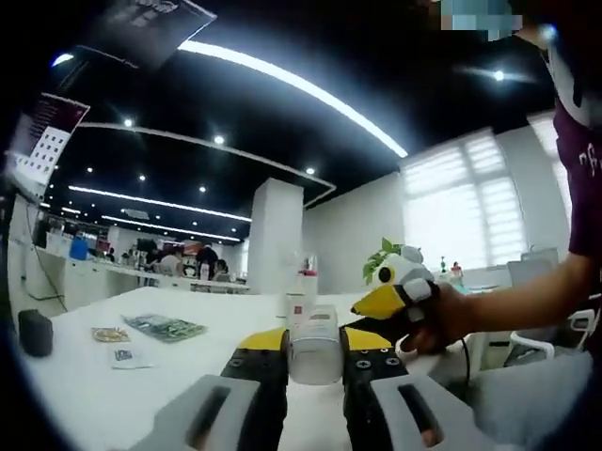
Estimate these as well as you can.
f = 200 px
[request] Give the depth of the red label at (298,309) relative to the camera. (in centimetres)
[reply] 34.8 cm
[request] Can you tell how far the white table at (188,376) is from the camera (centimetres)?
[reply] 12.6 cm
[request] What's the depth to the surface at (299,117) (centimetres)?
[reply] 210.0 cm
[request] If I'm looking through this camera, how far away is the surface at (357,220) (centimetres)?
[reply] 325.1 cm
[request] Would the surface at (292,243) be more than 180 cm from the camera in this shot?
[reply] Yes
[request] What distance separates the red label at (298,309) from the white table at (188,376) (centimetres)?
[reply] 24.1 cm
